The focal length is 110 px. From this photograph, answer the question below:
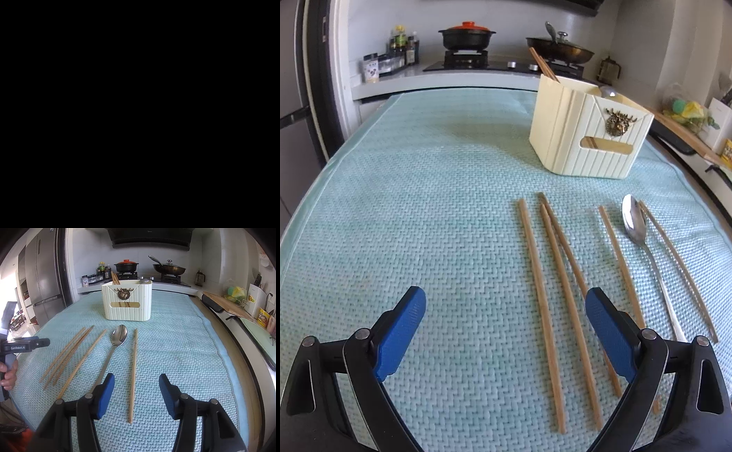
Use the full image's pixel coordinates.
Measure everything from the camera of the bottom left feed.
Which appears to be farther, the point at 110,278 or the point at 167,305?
the point at 110,278

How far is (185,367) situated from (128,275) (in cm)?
99.0

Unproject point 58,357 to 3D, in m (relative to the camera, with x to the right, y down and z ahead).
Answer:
(-0.207, 0.026, 0.223)

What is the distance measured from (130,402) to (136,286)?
282 millimetres

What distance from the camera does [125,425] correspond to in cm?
12.4

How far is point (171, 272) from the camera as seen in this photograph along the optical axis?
0.718 metres

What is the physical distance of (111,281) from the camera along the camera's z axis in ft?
2.654

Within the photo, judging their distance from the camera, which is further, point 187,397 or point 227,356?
point 227,356

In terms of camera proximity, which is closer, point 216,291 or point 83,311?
point 83,311

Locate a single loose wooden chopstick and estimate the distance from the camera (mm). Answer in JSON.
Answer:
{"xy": [133, 376], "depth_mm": 186}

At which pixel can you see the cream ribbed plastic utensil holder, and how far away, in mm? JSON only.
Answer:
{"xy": [127, 302], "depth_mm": 301}

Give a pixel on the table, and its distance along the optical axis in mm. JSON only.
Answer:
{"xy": [181, 366], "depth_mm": 204}

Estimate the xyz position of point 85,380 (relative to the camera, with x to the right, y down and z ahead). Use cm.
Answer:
(-9.9, 6.5, 18.1)

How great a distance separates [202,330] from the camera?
0.309m

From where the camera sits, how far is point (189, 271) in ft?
2.963

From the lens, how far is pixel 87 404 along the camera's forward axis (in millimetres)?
63

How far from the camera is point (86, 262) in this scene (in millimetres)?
731

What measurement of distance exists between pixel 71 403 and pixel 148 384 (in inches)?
5.34

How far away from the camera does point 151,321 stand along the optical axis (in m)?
0.343

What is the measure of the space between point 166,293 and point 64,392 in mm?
729
